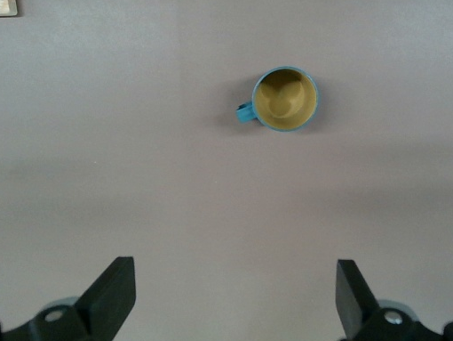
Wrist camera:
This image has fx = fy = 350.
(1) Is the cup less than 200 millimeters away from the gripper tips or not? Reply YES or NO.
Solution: NO
